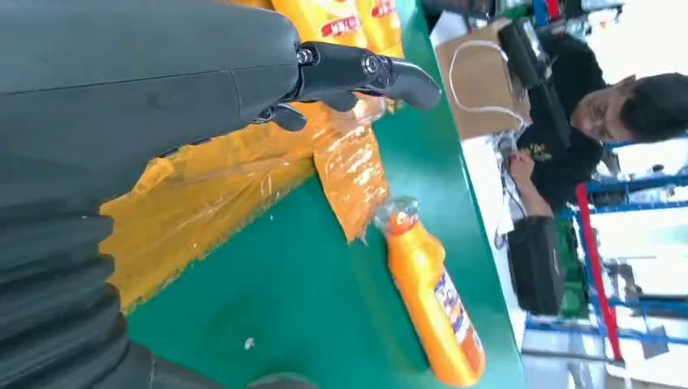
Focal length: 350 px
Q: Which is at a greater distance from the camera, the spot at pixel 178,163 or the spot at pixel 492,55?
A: spot at pixel 492,55
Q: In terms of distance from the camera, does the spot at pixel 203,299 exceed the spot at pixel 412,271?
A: no
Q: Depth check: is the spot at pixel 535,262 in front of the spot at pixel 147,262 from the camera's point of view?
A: no
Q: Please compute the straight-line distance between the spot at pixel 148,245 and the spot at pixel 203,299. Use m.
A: 0.059
